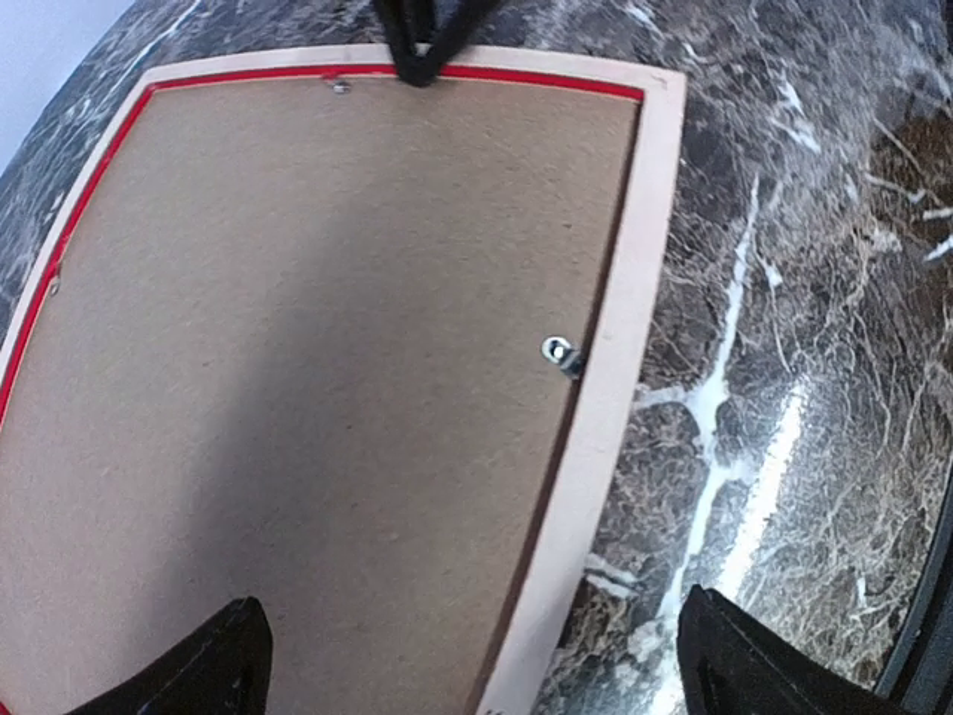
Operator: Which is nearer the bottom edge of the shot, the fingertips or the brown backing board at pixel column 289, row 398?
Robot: The fingertips.
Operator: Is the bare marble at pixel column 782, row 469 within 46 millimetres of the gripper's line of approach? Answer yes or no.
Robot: No.
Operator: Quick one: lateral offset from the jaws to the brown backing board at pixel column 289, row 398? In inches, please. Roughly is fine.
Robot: 3 inches to the left.
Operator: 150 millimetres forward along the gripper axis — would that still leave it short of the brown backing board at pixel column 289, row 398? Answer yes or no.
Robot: No.
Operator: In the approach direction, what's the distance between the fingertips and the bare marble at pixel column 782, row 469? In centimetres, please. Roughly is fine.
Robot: 6 centimetres.
